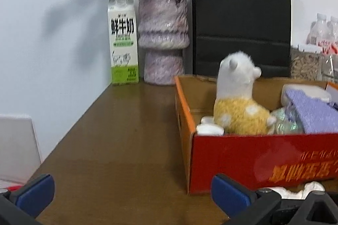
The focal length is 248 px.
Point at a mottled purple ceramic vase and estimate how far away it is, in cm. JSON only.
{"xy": [163, 36], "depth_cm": 57.5}
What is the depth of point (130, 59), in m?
0.642
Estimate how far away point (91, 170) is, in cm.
29.7
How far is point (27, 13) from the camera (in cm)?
73.5
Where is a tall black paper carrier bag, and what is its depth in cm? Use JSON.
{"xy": [241, 16], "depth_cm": 53.6}
